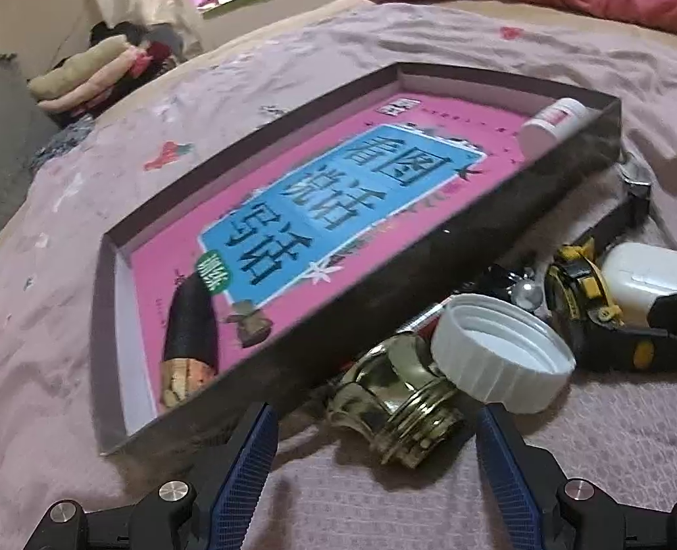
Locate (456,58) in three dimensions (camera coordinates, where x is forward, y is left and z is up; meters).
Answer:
(0.409, -0.129, 0.253)

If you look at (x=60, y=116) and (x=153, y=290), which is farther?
(x=60, y=116)

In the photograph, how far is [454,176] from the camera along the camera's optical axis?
21.9 centimetres

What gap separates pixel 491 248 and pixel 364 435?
0.095 meters

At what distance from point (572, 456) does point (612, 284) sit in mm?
73

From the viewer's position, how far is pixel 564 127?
17.9 centimetres

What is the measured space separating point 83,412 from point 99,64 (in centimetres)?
184.1

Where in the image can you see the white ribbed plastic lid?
(503, 354)

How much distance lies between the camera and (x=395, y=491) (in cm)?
11.8

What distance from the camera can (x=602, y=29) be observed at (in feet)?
1.474

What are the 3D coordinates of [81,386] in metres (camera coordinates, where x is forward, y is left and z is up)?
(0.211, 0.163, -0.065)

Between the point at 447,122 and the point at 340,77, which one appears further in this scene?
the point at 340,77

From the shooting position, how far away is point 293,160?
315 mm

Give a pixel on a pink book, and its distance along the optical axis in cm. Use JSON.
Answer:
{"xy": [454, 242], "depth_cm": 15.1}

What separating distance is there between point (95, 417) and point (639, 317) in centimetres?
21.9

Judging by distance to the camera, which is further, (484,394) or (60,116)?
(60,116)

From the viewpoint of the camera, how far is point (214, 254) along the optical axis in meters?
0.251

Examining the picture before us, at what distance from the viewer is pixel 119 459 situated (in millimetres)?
123

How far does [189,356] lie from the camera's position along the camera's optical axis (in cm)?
15.7
